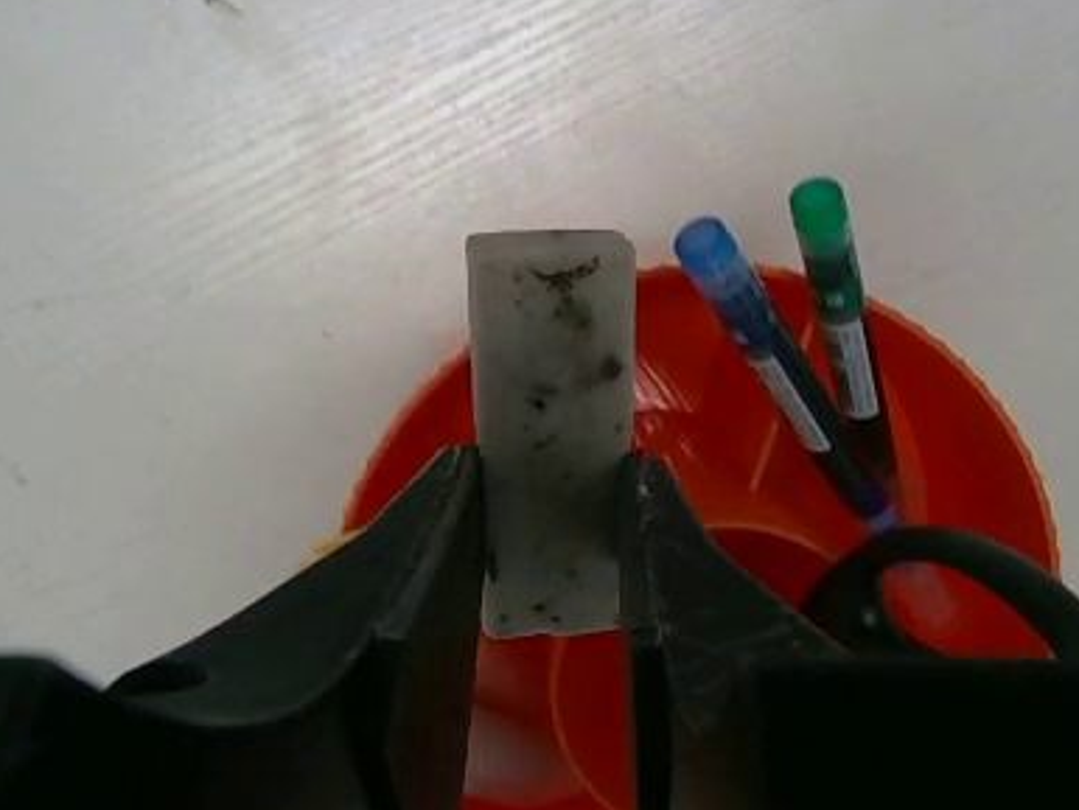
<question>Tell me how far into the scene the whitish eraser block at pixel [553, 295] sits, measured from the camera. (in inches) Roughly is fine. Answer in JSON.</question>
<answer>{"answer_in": 5}</answer>
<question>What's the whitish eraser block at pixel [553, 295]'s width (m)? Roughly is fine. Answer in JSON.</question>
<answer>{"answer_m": 0.02}</answer>
